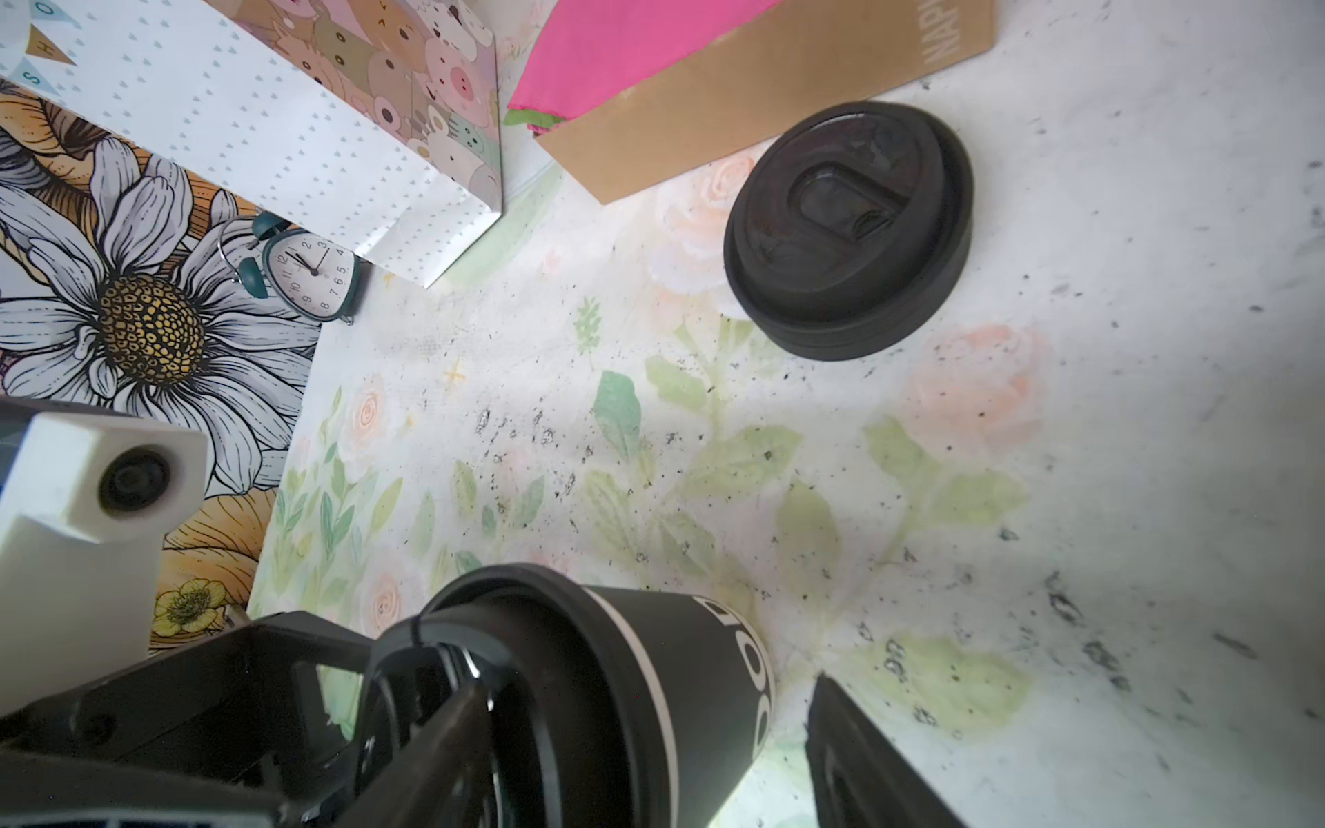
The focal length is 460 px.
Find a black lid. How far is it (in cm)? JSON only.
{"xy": [849, 225], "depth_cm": 16.6}
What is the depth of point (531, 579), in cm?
11.2
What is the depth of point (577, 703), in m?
0.090
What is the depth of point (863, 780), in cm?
6.8
